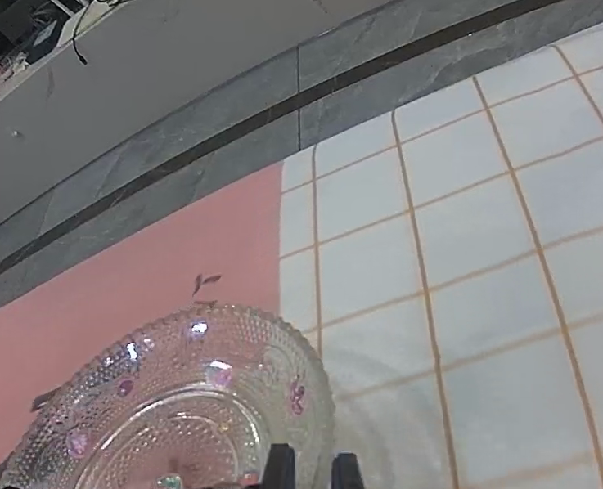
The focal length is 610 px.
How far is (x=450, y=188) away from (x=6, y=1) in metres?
1.605

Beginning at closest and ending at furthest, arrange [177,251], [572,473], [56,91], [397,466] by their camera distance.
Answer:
[572,473] < [397,466] < [177,251] < [56,91]

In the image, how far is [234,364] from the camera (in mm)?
185

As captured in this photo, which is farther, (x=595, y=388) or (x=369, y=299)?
(x=369, y=299)

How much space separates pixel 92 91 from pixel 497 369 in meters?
1.391

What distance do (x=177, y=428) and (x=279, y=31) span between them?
1.247m

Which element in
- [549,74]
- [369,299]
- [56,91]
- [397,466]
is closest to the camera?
[397,466]

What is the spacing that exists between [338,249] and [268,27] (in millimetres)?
1128

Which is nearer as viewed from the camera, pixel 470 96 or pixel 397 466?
pixel 397 466

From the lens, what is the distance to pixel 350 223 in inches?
11.60

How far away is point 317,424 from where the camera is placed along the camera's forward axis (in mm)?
156

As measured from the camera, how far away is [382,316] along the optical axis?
251 millimetres

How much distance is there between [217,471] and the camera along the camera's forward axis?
169mm

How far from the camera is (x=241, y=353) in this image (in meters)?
0.186

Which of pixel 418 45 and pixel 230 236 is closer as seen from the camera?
pixel 230 236

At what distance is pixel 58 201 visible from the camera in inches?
60.91

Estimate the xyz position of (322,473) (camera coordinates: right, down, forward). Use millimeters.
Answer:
(5, 58, 148)

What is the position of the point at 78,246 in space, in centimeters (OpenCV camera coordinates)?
(-50.0, -0.4, 132.1)

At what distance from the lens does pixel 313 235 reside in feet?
0.993

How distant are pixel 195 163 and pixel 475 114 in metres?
1.008

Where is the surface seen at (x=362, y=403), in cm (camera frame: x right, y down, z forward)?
(2.4, 6.1, 22.9)

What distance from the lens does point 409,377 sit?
0.226 meters

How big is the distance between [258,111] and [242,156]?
0.129 meters
